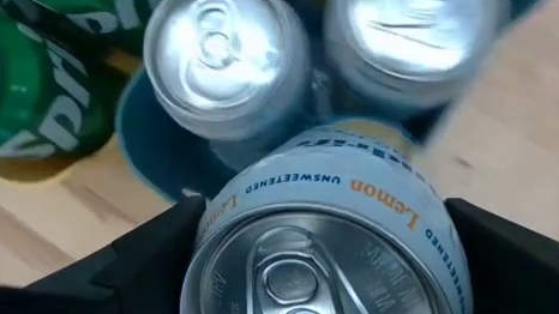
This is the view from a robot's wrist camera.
I'd like the distance from the camera to the spot at pixel [432, 258]. No need to be exact. -> 71 mm
Farther one, the spot at pixel [136, 25] or the spot at pixel [550, 285]? -> The spot at pixel [136, 25]
How far off is the silver-white can at [325, 266] from whoever took this picture? No need to be exact. -> 73 mm
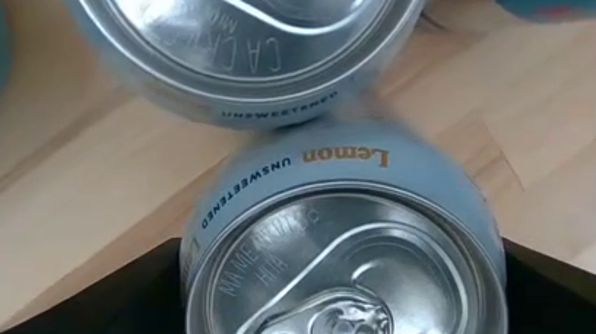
I'd like the distance from the camera to the spot at pixel [76, 277]. No need to be exact. -> 203 mm
Farther one, the spot at pixel [164, 76] or the spot at pixel [176, 185]? -> The spot at pixel [176, 185]
How far off is the spot at pixel [491, 292] from whoever took this picture? No need to be exact. -> 82 mm
